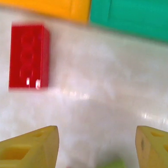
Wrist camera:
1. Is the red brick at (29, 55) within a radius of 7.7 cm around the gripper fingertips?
No.
